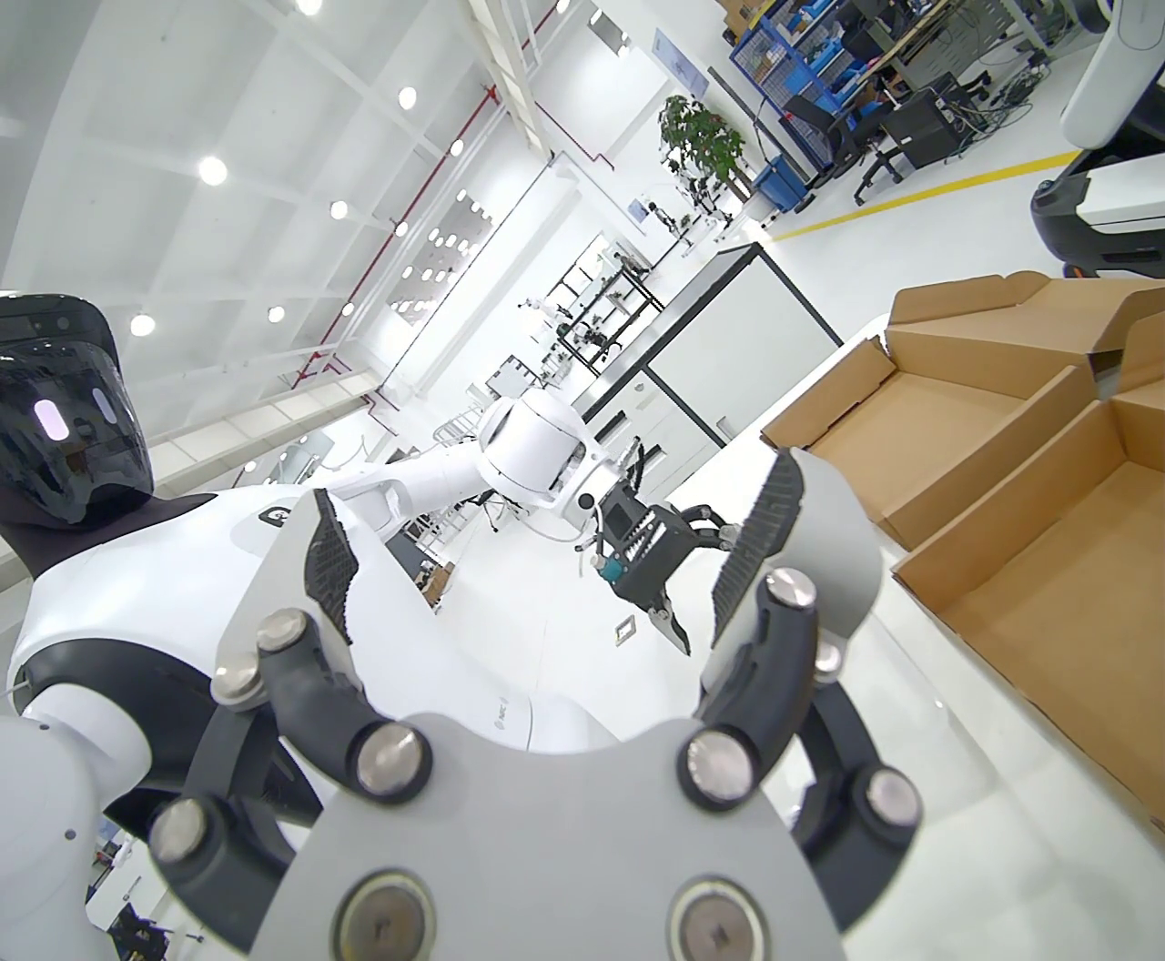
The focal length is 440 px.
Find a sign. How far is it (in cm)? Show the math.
Position in the image: (678, 57)
Endpoints: (653, 38), (704, 92)
Size in the image = √((704 - 653)² + (92 - 38)²) = 74 px
Real size ≈ 72.0 cm
Depth = focal length × real size / size in the image = 440 × 72.0 / 74 = 428.1 cm
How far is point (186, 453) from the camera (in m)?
4.732
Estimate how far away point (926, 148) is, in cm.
269.1
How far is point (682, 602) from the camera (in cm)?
66.1
